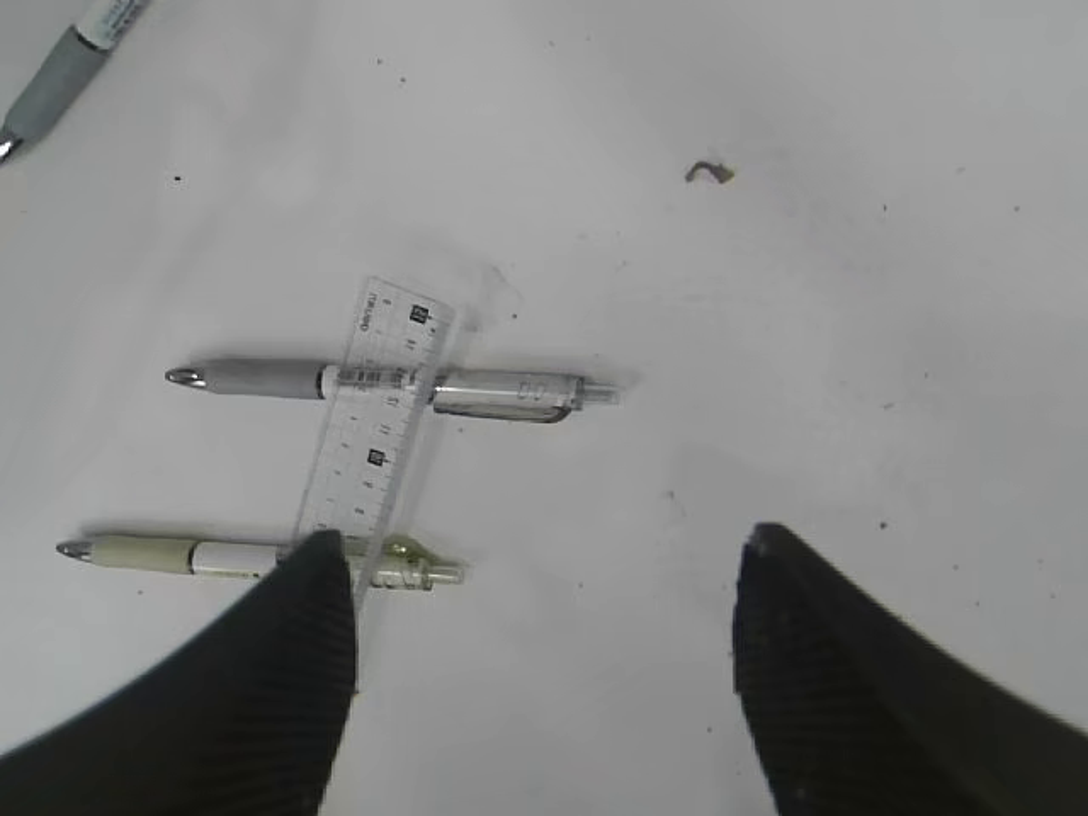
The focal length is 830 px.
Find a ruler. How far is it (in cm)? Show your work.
Position in the image: (402, 327)
Endpoints: (323, 429), (407, 456)
Size in pixels = √((407 − 323)² + (456 − 429)²) = 88 px
Real size ≈ 2.9 cm
Depth = focal length × real size / size in pixels = 830 × 2.9 / 88 = 27.4 cm
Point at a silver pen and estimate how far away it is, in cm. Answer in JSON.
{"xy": [488, 395], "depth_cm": 26.1}
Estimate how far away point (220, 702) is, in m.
0.077
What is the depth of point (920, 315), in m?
0.242
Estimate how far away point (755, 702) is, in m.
0.111
